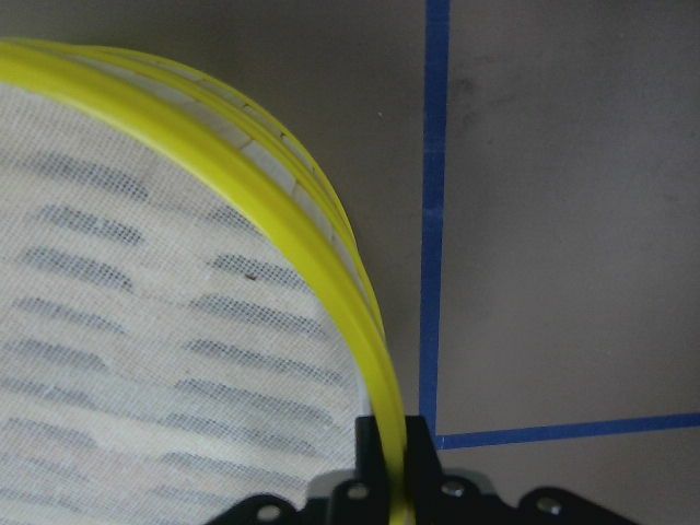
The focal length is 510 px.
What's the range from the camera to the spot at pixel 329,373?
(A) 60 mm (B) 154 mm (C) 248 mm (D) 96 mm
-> (B) 154 mm
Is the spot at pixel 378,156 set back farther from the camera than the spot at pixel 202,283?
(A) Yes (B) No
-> (A) Yes
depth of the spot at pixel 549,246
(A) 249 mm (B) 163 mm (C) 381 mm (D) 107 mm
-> (A) 249 mm
